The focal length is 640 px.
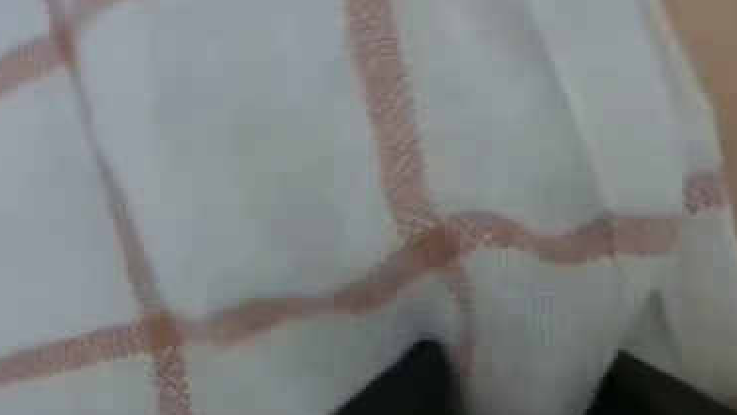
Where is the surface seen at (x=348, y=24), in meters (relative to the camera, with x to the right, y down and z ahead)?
(-0.003, -0.031, 0.112)

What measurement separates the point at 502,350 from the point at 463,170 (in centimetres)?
3.0

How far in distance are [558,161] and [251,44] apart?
57 mm

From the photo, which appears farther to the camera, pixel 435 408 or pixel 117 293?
pixel 117 293

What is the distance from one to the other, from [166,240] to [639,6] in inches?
3.59

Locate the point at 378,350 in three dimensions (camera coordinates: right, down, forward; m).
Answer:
(0.002, 0.025, 0.109)

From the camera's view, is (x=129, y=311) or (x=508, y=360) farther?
(x=129, y=311)

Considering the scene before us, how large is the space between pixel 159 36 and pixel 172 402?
0.219 feet

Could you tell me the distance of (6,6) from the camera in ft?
0.449

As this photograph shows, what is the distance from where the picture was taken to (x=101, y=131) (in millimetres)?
127

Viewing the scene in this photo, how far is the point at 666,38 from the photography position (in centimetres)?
10.1

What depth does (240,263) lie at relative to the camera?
117mm

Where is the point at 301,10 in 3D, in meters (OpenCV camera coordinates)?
(-0.011, -0.033, 0.114)

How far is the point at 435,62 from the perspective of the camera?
108mm

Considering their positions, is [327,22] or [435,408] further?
[327,22]

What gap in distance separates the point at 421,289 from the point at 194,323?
4.4cm

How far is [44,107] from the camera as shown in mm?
134

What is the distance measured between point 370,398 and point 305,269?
3.8cm

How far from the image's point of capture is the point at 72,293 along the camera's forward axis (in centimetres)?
13.0

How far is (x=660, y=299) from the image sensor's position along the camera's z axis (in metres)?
0.098

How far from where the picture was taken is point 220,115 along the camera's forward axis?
4.67 inches
